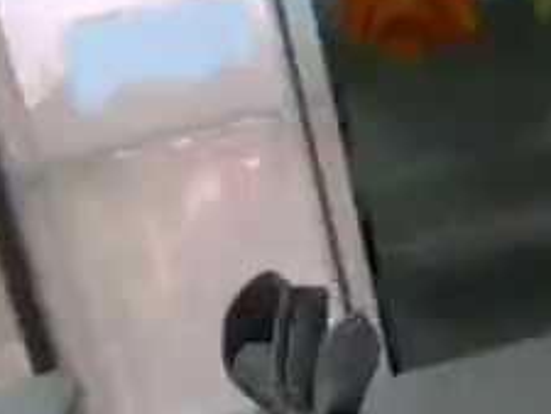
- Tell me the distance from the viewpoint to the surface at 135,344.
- Looking through the camera, the surface at 135,344 is about 1.85 m away.
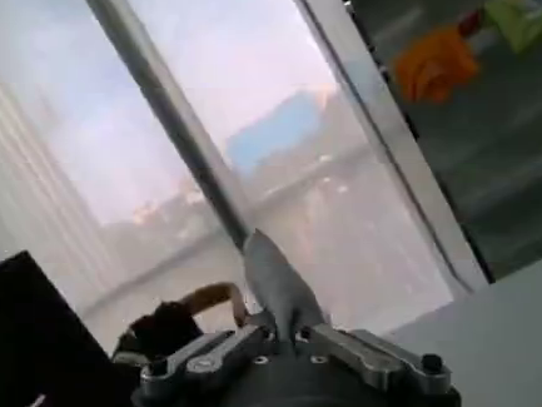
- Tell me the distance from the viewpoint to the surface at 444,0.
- Looking through the camera, the surface at 444,0 is about 1.41 m away.
